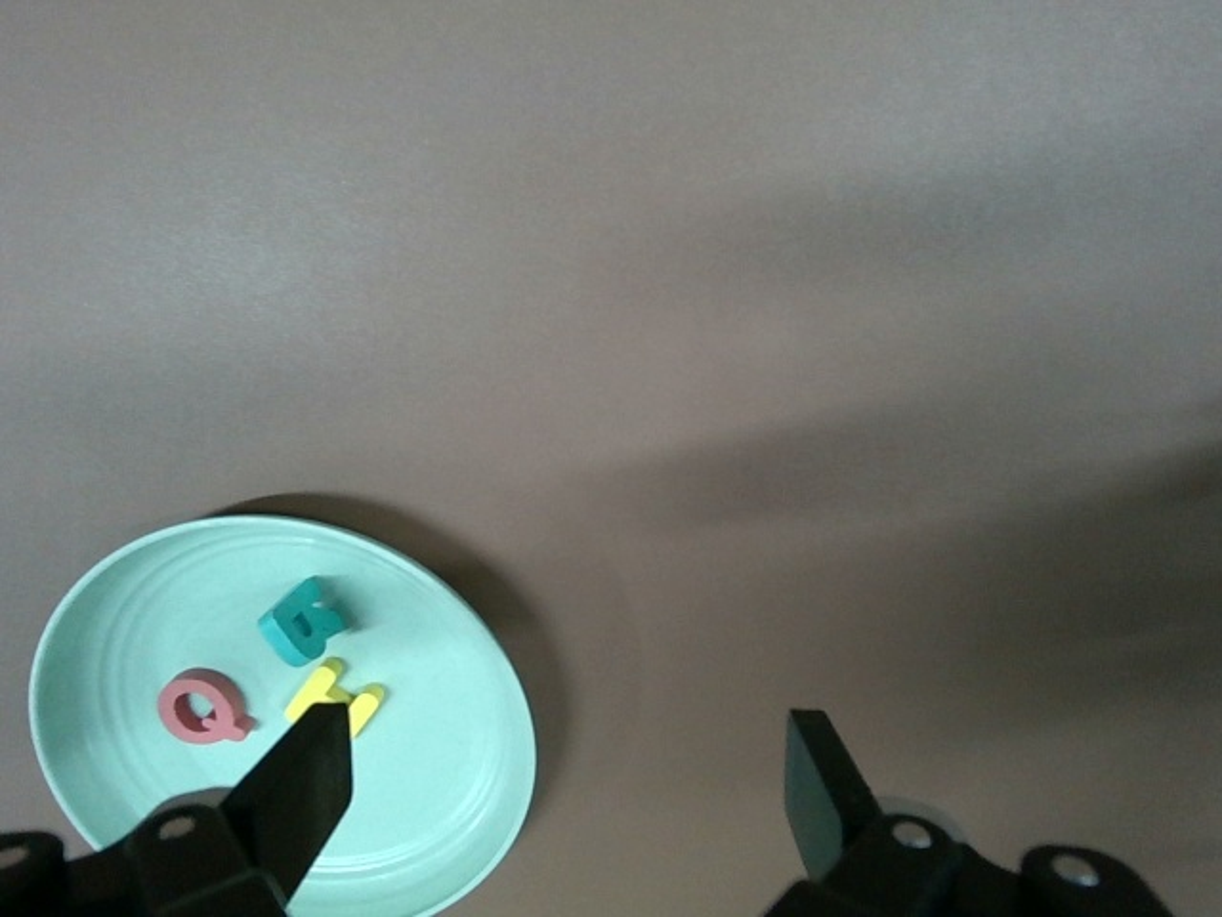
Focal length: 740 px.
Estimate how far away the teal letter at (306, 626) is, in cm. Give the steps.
True size: about 2.5 cm
Edge pixels: (281, 598), (325, 648)
Apparent size = sqrt((325 - 281)^2 + (648 - 598)^2) = 67 px
Distance from the camera = focal length * true size / apparent size = 740 * 2.5 / 67 = 27.6 cm
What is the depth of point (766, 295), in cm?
26.7
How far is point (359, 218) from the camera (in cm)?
26.0
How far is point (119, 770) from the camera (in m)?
0.316
